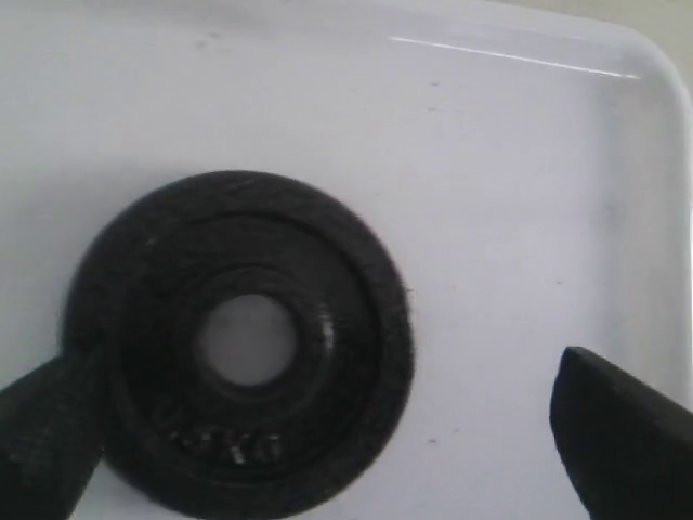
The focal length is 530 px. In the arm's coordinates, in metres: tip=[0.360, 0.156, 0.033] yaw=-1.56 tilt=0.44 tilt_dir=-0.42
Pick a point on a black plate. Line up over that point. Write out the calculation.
Black plate: at (239, 347)
Going straight down, the gripper lands at: (325, 358)
Error right in the picture ≈ -0.022 m
Error up in the picture ≈ 0.002 m
Picture right, in the arm's axes = (cos(yaw), sin(yaw)) = (cos(-1.56), sin(-1.56)) = (0.011, -1.000)
Picture up, in the arm's axes = (-sin(yaw), cos(yaw)) = (1.000, 0.011)
Move = error right · picture right + error up · picture up = -0.022 · (0.011, -1.000) + 0.002 · (1.000, 0.011) = (0.002, 0.022) m
Goal = tip + move = (0.360, 0.156) + (0.002, 0.022) = (0.362, 0.178) m
Length of the move = √(0.002² + 0.022²) = 0.022 m
Lined up already (within 0.02 m)? 0.022 ≥ 0.02, so no
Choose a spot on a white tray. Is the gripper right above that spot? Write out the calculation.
White tray: at (487, 163)
Going straight down, the gripper lands at: (325, 358)
Error right in the picture ≈ 0.054 m
Error up in the picture ≈ 0.057 m
Picture right, in the arm's axes = (cos(yaw), sin(yaw)) = (cos(-1.56), sin(-1.56)) = (0.011, -1.000)
Picture up, in the arm's axes = (-sin(yaw), cos(yaw)) = (1.000, 0.011)
Move = error right · picture right + error up · picture up = 0.054 · (0.011, -1.000) + 0.057 · (1.000, 0.011) = (0.058, -0.053) m
Goal = tip + move = (0.360, 0.156) + (0.058, -0.053) = (0.418, 0.103) m
Length of the move = √(0.058² + (-0.053)²) = 0.079 m
Lined up (within 0.02 m)? 0.079 ≥ 0.02, so no
